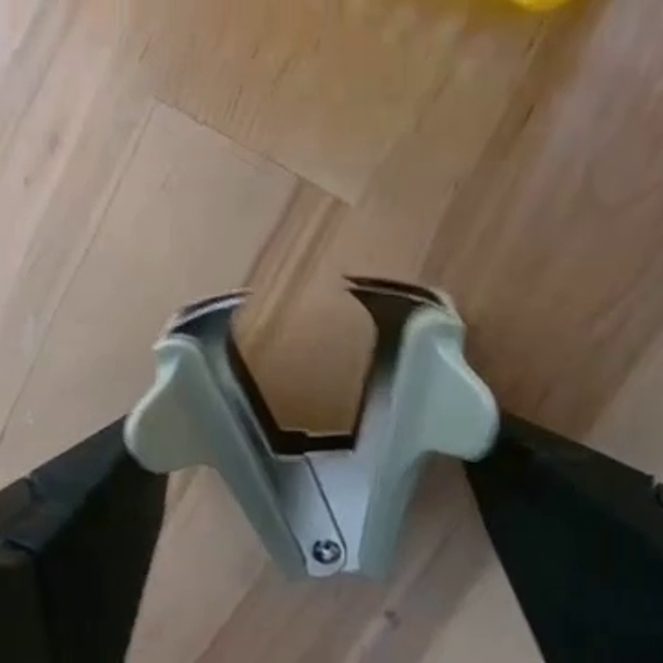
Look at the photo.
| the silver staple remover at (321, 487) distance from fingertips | 10 millimeters |
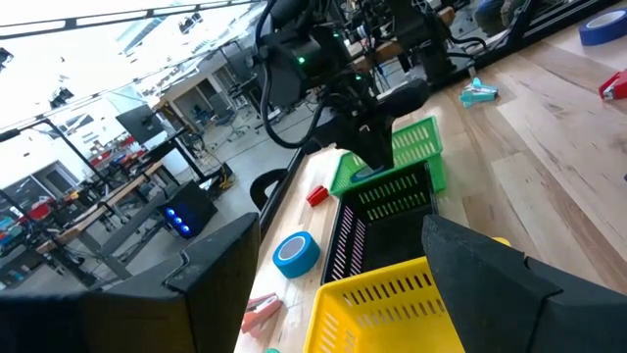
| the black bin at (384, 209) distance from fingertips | 302 millimeters |
